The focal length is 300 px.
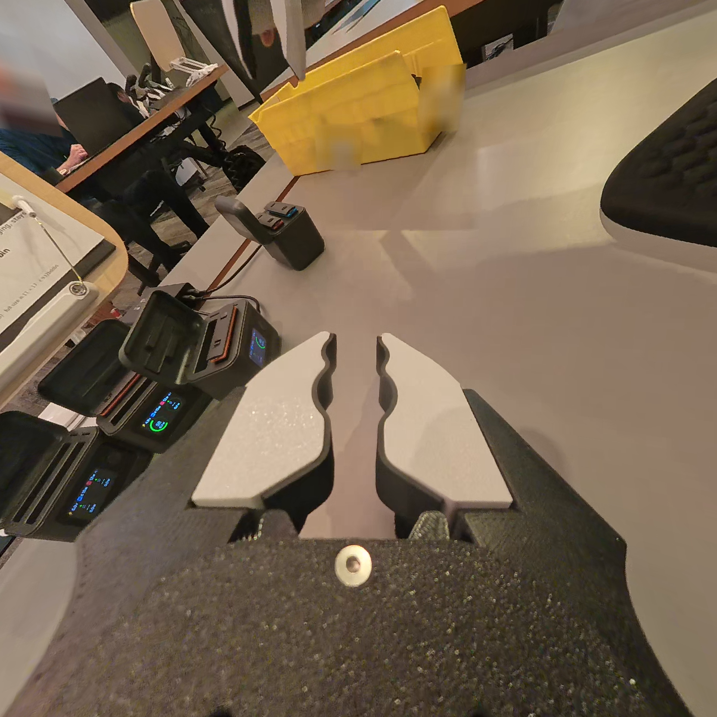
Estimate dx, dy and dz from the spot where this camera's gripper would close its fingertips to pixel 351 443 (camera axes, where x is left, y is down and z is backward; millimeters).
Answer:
(3, 63, -48)

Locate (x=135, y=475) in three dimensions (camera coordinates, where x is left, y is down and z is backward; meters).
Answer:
(0.182, 0.096, -0.246)

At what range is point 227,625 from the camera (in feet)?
0.139

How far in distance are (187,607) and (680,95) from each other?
1.430 ft

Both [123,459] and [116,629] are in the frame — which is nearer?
[116,629]

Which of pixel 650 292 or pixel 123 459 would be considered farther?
pixel 123 459

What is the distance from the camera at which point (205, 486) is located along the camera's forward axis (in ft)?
0.212

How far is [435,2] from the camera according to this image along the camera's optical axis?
0.435m

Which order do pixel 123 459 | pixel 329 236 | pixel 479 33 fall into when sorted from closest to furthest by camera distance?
pixel 123 459 < pixel 329 236 < pixel 479 33

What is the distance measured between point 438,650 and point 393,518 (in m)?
0.125

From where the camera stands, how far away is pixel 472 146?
13.41 inches

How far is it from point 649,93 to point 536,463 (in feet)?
1.268

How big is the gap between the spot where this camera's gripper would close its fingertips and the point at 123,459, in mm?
227

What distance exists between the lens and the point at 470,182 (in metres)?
0.302

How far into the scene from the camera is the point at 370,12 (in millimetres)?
650

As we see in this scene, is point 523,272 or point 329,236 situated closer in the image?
point 523,272

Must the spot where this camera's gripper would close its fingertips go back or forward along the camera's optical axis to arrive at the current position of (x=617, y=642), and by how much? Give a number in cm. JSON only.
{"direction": "back", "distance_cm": 9.9}

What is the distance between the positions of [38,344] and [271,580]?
1.047 feet

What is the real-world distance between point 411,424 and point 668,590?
11.9 cm

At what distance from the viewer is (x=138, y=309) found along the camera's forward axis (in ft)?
1.331

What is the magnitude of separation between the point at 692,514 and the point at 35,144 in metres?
2.842

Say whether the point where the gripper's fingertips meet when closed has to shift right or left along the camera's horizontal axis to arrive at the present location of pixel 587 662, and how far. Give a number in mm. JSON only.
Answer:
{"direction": "right", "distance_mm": 32}

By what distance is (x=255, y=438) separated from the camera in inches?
2.99

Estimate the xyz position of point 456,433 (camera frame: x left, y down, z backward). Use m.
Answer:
(-0.026, 0.020, -0.079)

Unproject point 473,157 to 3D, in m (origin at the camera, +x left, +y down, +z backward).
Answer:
(-0.125, -0.219, -0.327)

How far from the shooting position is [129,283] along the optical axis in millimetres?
2834

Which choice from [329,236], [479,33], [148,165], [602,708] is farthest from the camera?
[148,165]
